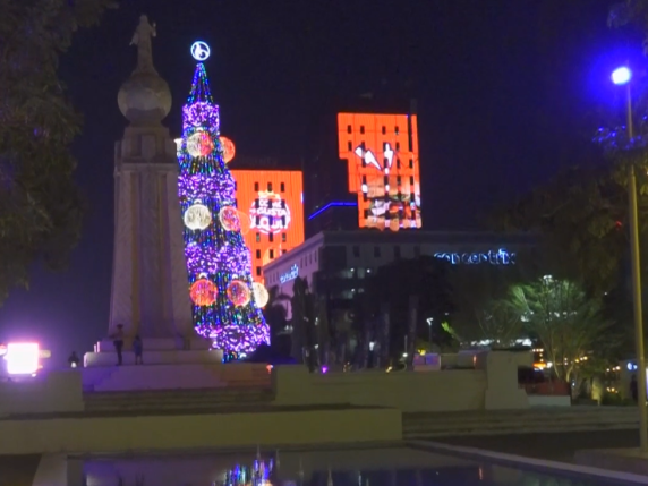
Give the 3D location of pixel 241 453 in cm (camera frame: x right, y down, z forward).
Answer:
(-184, 473, 2365)

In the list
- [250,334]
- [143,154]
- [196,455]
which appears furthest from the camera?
[250,334]

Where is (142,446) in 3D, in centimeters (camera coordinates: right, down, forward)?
(-433, 486, 2499)

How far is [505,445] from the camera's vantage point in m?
24.3

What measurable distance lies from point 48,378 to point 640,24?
19.1 metres

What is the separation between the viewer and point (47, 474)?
18.2 meters

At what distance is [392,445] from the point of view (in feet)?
81.1

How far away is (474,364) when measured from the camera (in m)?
40.0

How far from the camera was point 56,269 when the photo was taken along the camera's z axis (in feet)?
111

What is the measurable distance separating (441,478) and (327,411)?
8502 millimetres

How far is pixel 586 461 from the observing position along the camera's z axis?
18602 millimetres

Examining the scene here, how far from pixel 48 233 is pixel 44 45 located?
15.1 m

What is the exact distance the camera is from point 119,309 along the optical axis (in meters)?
37.7

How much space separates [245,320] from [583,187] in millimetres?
41596

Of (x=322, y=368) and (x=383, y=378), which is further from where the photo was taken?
(x=322, y=368)

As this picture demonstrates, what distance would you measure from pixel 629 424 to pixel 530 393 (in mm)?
16121

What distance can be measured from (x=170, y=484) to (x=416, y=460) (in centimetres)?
562

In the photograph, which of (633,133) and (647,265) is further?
(647,265)

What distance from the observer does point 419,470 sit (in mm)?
18939

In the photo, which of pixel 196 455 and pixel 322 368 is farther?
pixel 322 368

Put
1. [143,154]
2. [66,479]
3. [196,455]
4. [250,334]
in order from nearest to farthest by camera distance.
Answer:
[66,479] < [196,455] < [143,154] < [250,334]

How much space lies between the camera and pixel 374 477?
1798 cm

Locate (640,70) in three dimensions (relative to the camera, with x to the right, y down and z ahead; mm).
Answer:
(5761, -3137, 19584)
